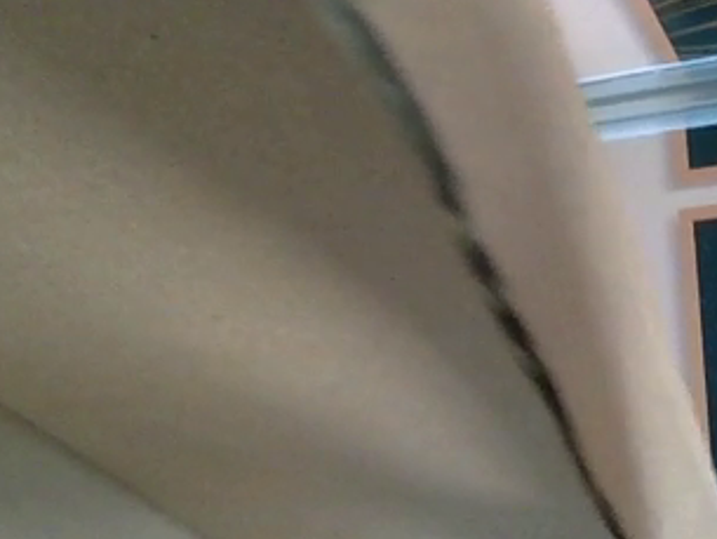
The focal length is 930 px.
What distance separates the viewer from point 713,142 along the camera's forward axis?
0.72 meters

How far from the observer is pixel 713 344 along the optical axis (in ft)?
2.31

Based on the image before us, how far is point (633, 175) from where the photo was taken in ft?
2.47

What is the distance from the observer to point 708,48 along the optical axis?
678mm

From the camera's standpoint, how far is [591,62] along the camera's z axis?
71.0 cm
